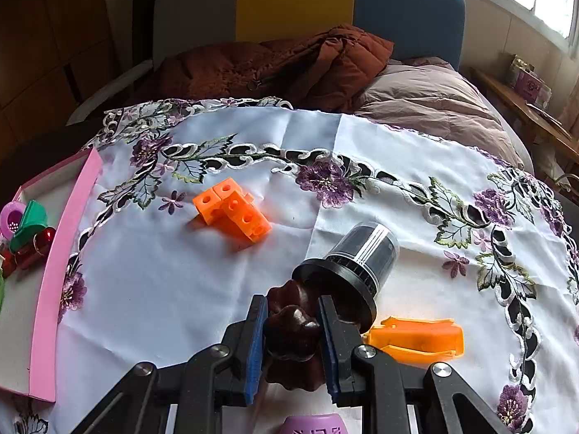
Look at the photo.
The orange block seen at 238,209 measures 2.0 cm across.
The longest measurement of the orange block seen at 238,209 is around 4.4 cm.
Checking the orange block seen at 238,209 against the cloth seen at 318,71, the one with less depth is the orange block.
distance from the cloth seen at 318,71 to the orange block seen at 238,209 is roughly 42.3 cm
